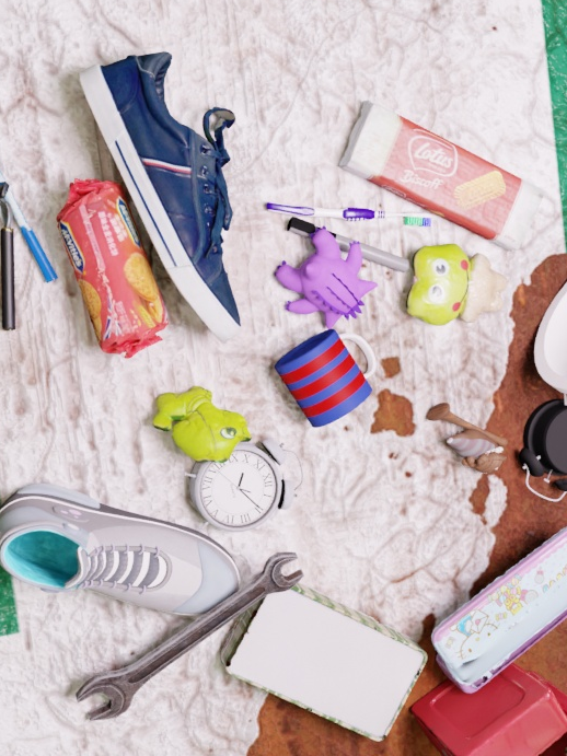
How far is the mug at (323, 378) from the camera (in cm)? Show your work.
Opposite edges: (292, 397), (370, 347)
Real size parallel to the image plane ≈ 9.7 cm
Size in pixels = sqrt((370 - 292)^2 + (397 - 347)^2) = 93 px
Focal length ≈ 1000 px
Distance from the camera = focal length * real size / size in pixels = 1000 * 9.7 / 93 = 104.3 cm
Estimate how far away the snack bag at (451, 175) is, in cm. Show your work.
Opposite edges: (350, 131), (532, 221)
Real size parallel to the image plane ≈ 22.0 cm
Size in pixels = sqrt((532 - 350)^2 + (221 - 131)^2) = 203 px
Distance from the camera = focal length * real size / size in pixels = 1000 * 22.0 / 203 = 108.4 cm
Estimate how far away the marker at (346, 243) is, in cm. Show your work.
Opposite edges: (287, 221), (409, 268)
Real size parallel to the image plane ≈ 14.1 cm
Size in pixels = sqrt((409 - 287)^2 + (268 - 221)^2) = 131 px
Distance from the camera = focal length * real size / size in pixels = 1000 * 14.1 / 131 = 107.6 cm
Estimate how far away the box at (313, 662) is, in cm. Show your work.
Opposite edges: (237, 621), (407, 698)
Real size parallel to the image plane ≈ 20.0 cm
Size in pixels = sqrt((407 - 237)^2 + (698 - 621)^2) = 187 px
Distance from the camera = focal length * real size / size in pixels = 1000 * 20.0 / 187 = 107.0 cm
